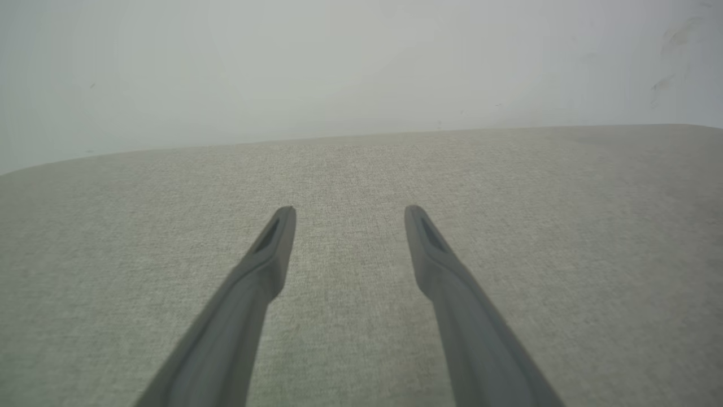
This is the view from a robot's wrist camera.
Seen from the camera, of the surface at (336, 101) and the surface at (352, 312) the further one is the surface at (336, 101).
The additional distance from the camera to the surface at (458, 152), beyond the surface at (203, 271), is 129 millimeters.
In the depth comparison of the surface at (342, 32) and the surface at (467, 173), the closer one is the surface at (467, 173).
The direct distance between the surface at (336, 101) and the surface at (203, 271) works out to 378 millimeters.
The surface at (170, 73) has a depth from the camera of 420 millimeters.
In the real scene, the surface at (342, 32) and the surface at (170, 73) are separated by 273 millimeters, point to point.
